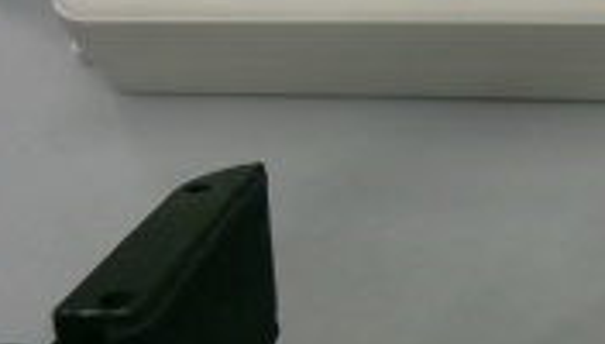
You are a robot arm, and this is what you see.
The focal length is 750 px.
| the spot at pixel (376, 211) vs the spot at pixel (187, 122) closest | spot at pixel (376, 211) |
| farther target (the spot at pixel (544, 228), the spot at pixel (108, 328)) | spot at pixel (544, 228) |
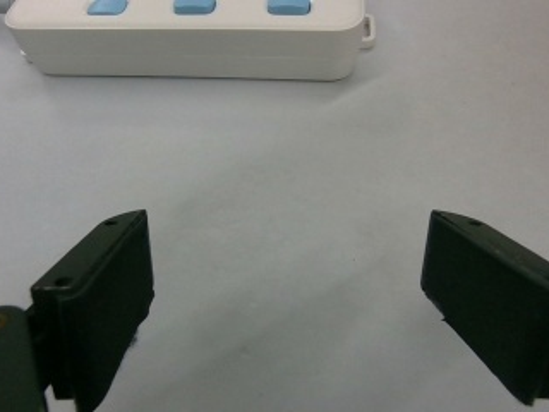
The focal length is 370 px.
| the spot at pixel (438, 248) vs the spot at pixel (72, 48) closest | spot at pixel (438, 248) |
| farther target (the spot at pixel (249, 385), the spot at pixel (217, 155)) | spot at pixel (217, 155) |
